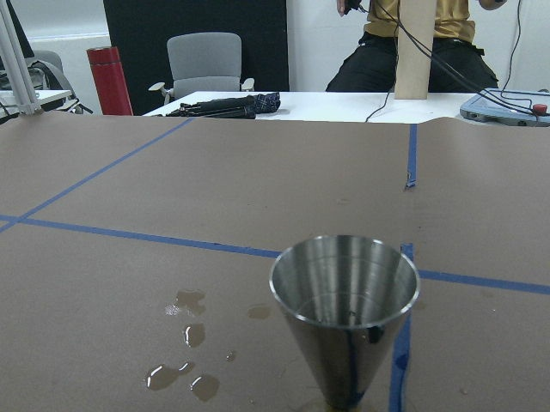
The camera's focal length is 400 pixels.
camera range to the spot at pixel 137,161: 575mm.
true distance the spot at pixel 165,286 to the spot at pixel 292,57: 2381mm.
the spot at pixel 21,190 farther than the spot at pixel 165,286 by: 193mm.
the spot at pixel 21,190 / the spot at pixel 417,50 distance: 1046mm.
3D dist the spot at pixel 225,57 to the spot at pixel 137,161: 1963mm.
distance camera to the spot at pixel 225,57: 2355mm.
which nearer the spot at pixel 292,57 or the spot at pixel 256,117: The spot at pixel 256,117.
